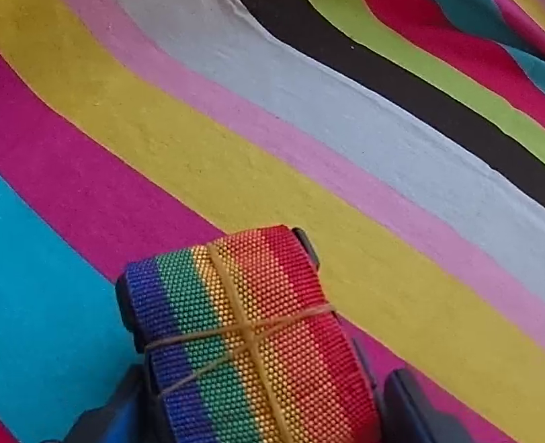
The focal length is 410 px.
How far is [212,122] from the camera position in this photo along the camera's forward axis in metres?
0.182

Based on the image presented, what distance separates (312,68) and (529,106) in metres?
0.163

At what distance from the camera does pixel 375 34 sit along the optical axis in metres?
0.255

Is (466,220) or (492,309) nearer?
(492,309)

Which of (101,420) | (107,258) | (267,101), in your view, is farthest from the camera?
(267,101)

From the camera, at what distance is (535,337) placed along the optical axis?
0.144 metres

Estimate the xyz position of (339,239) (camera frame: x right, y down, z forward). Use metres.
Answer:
(0.025, 0.007, 0.157)

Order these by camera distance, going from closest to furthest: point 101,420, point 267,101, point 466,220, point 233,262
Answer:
point 101,420 → point 233,262 → point 466,220 → point 267,101

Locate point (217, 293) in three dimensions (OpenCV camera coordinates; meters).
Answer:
(-0.014, 0.018, 0.101)

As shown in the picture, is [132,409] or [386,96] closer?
[132,409]

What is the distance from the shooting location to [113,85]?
0.188m

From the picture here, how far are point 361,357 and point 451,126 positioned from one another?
6.41 inches

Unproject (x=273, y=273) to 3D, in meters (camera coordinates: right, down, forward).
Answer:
(0.000, 0.013, 0.106)

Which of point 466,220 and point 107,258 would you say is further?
point 466,220

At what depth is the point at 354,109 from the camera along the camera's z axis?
203 millimetres

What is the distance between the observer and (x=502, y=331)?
0.144m

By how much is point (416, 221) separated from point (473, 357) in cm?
6.1

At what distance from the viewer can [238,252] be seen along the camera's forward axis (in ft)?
0.360

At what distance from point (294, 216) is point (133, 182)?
6.5 cm

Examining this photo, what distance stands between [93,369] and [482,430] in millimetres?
135

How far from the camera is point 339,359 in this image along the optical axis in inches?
3.76

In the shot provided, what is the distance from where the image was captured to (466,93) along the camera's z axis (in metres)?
0.236

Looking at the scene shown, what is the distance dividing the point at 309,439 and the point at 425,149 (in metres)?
0.155
